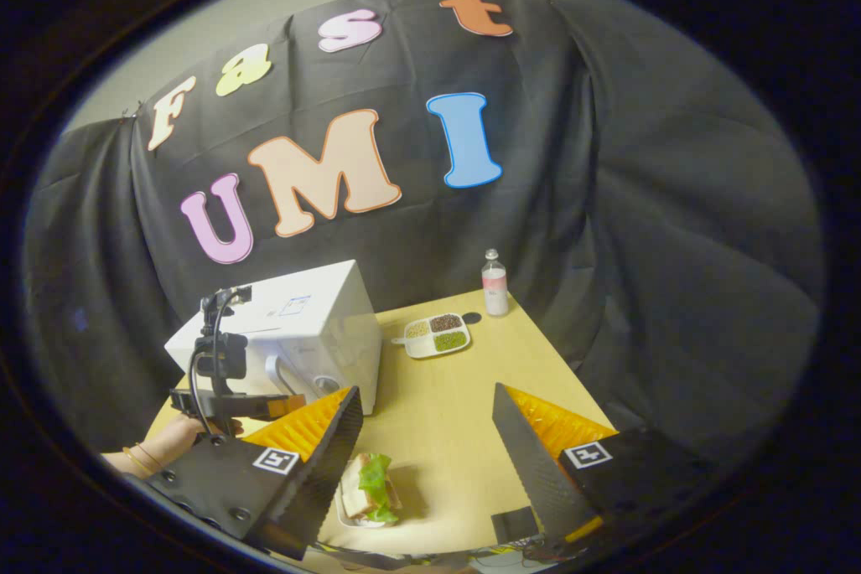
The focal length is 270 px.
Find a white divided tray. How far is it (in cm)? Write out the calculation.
Location: (436, 336)
Edges: (401, 343), (468, 328)
Size in the image = √((468 − 401)² + (343 − 328)²) = 69 px
Real size ≈ 16.9 cm
Depth = focal length × real size ÷ size in the image = 270 × 16.9 ÷ 69 = 66.1 cm
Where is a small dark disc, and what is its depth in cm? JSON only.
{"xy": [472, 318], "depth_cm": 70.1}
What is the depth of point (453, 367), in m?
0.549
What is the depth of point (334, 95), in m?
0.505
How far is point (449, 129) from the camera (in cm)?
58.0
